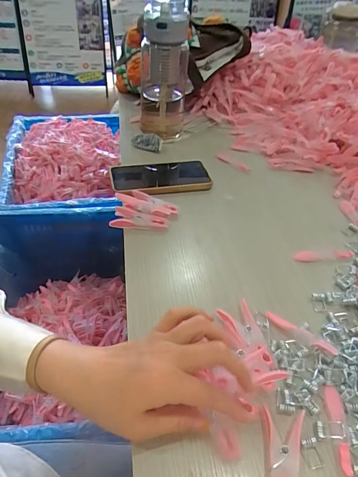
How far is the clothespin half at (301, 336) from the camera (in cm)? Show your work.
Endpoints: (265, 314), (336, 355)
Actual size ≈ 8.4 cm
Size in the image = √((336 - 265)² + (355 - 314)²) = 82 px
Focal length ≈ 340 px
Distance = focal length · actual size / size in the image = 340 · 8.4 / 82 = 34.8 cm
